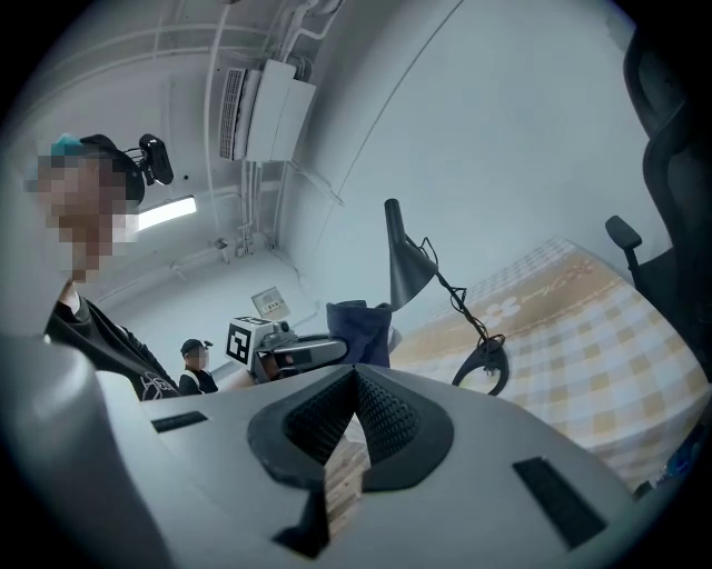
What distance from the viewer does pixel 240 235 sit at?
7.816 feet

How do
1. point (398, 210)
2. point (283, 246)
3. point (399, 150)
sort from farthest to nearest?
point (283, 246) > point (399, 150) > point (398, 210)

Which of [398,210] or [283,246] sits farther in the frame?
[283,246]

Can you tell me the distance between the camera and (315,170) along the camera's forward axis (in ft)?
5.63

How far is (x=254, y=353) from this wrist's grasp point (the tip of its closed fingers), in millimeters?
173

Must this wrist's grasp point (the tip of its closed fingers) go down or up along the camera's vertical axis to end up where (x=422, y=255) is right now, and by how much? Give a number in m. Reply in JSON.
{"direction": "up", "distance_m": 0.116}

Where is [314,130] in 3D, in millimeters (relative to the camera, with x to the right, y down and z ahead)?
(-452, -1699, 1471)

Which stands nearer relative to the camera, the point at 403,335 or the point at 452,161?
the point at 452,161

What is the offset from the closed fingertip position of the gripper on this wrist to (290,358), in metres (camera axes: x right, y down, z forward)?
(-0.082, 0.054, 0.108)

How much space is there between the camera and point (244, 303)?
7.728 feet

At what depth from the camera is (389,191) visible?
121.2cm

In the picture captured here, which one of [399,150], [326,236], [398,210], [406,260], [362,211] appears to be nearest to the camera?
[406,260]

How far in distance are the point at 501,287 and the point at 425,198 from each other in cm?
75.1

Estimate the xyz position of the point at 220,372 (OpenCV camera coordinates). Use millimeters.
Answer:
(-1862, 1266, 1795)

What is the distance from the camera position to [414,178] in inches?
40.71

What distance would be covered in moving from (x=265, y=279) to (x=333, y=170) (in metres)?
2.07

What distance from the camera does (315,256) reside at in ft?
7.63

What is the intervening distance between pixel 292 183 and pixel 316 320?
2.15 meters

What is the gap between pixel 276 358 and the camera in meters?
0.22

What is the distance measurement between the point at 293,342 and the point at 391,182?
132.3 centimetres

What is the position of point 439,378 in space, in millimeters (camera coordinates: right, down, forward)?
(263, 298, 444)

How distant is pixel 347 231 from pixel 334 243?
11.47 inches

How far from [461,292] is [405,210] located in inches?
28.32

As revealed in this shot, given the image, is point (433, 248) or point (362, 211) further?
point (362, 211)

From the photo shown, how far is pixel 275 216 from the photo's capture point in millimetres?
2475

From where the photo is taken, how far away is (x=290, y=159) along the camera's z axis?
1596 mm

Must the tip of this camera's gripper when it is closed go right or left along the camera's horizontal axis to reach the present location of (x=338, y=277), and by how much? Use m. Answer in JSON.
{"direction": "left", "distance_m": 0.196}
